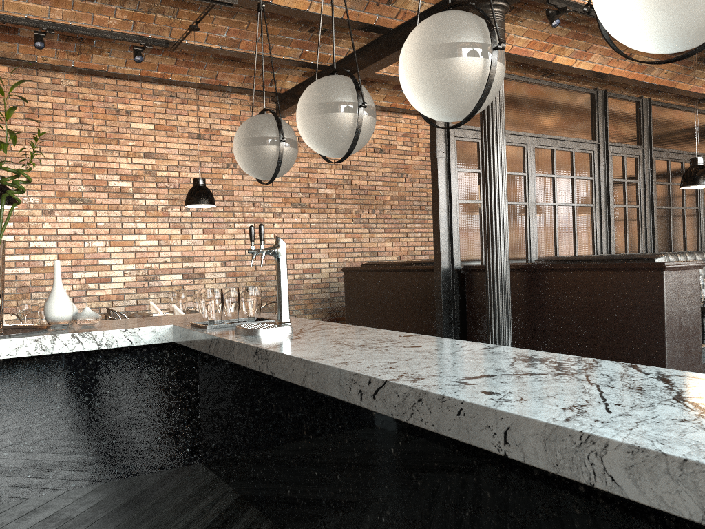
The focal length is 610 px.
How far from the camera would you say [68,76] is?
7.10 meters

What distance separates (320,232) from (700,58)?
552 centimetres

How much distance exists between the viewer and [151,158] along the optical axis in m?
7.60

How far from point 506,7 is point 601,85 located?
15.7 feet

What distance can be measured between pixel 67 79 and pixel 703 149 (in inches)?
318

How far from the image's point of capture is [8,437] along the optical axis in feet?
10.8

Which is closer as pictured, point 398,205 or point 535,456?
point 535,456

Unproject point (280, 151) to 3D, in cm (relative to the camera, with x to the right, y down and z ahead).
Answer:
(-36, -56, 304)

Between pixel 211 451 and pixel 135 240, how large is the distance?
4.46 meters

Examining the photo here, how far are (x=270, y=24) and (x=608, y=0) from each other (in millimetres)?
5461

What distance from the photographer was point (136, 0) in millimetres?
5583

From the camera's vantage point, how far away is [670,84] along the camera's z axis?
8421 millimetres

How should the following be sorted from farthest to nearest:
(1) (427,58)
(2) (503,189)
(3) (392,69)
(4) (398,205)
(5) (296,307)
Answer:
(4) (398,205) > (5) (296,307) > (3) (392,69) > (2) (503,189) > (1) (427,58)

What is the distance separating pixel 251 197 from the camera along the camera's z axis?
828 centimetres

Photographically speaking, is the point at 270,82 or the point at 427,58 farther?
the point at 270,82

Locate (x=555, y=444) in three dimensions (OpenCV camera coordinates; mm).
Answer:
(405, 358, 1215)

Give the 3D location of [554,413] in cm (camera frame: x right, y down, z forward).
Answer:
(43, 32, 130)

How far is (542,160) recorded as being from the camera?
6.47 m

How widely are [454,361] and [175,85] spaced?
6836mm

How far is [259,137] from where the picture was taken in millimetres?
3037

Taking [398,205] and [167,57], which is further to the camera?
[398,205]

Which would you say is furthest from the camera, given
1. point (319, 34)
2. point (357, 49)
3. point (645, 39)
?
point (357, 49)

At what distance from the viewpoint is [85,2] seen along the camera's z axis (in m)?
5.47
